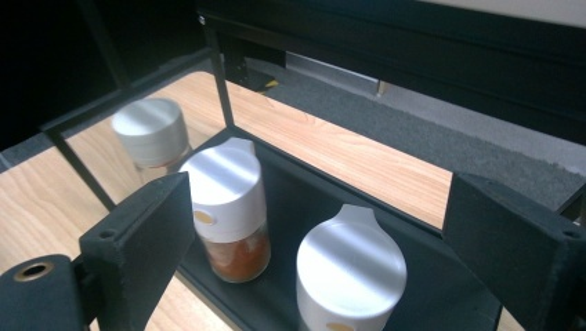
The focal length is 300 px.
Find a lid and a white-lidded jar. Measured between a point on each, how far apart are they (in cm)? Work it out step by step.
Lid: at (149, 127), depth ~ 24.6 cm
White-lidded jar: at (350, 259), depth ~ 17.3 cm
Difference across the image ~ 17.4 cm
Depth difference = 24.6 - 17.3 = 7.3 cm
Distance = sqrt(difference across the image**2 + depth difference**2) = sqrt(17.4**2 + 7.3**2) = 18.9 cm
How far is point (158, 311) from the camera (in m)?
0.295
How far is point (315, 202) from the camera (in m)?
0.367
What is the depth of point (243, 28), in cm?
31.3
